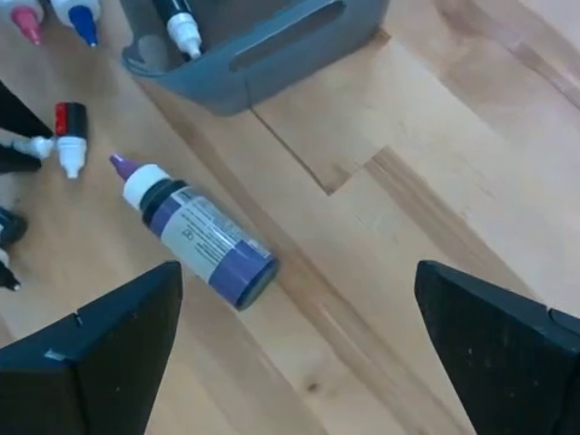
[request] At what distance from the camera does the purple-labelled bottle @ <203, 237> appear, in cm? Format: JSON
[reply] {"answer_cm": 20.5}
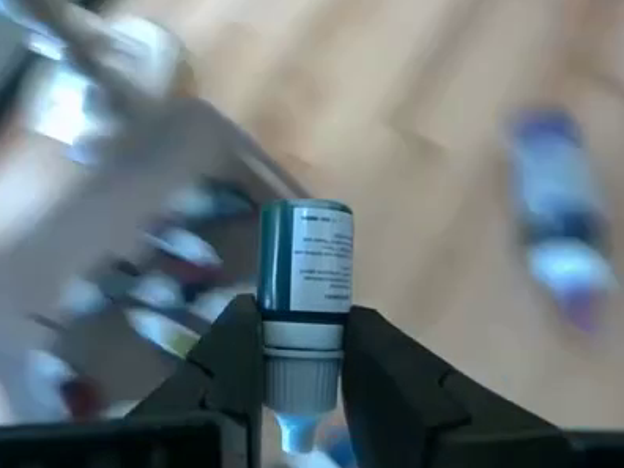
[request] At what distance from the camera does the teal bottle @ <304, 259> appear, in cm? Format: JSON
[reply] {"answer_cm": 9.6}
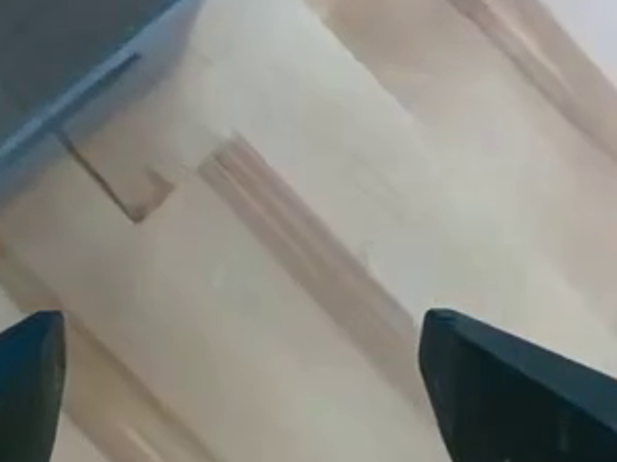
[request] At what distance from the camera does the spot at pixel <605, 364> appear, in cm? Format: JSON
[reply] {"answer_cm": 23.2}
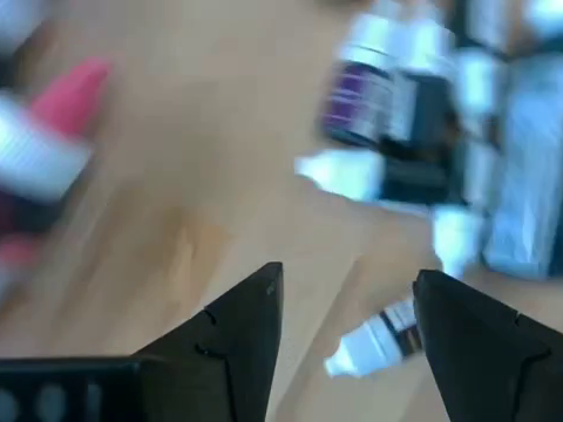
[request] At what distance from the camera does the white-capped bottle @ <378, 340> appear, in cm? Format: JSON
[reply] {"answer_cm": 13.0}
